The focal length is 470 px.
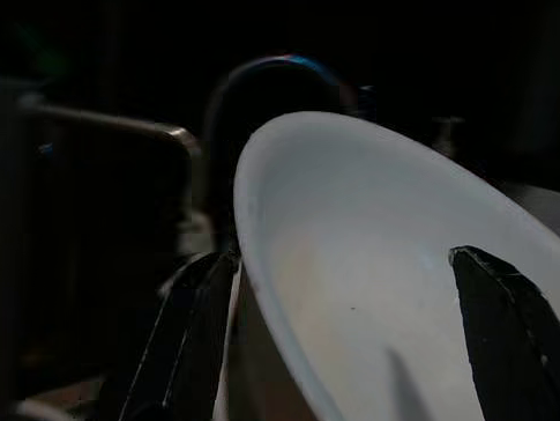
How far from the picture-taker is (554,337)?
0.073 meters

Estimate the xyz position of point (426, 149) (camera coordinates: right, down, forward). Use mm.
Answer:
(65, -27, 203)

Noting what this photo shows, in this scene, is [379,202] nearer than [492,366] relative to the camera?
No

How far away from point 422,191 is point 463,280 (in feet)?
0.342

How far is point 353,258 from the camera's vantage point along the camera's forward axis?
0.184 metres

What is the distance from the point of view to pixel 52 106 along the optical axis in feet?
1.035

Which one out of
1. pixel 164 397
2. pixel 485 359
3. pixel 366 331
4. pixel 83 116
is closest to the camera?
pixel 164 397

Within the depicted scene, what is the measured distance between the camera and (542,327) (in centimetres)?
7.5

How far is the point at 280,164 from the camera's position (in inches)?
5.97

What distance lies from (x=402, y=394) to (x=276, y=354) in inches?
3.49

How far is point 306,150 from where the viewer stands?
0.167 m

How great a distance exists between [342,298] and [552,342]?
100 millimetres

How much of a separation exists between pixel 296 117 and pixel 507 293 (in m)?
0.099

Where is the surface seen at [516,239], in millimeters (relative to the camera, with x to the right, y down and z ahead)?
(102, 13, 196)

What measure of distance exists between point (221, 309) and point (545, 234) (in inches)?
6.42

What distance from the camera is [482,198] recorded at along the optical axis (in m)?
0.201

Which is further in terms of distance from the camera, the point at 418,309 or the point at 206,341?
the point at 418,309

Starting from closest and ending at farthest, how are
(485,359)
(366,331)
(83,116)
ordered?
(485,359), (366,331), (83,116)

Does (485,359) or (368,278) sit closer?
(485,359)

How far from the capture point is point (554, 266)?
0.630 ft

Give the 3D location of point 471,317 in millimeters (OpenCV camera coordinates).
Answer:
(41, 23, 98)

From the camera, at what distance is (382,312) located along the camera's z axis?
176mm

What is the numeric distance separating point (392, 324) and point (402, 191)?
0.192ft
